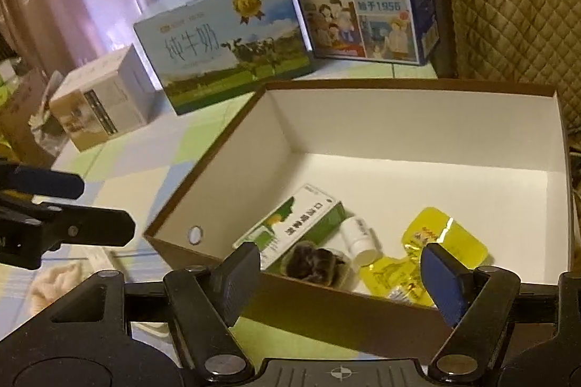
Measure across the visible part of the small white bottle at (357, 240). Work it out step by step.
Real span: about 5.1 cm
Endpoints: (348, 218), (368, 264)
Span in pixels = sqrt((368 - 348)^2 + (264 - 218)^2) = 50 px
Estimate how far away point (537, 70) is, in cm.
73.7
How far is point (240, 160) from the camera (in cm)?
44.4
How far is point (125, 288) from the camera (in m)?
0.08
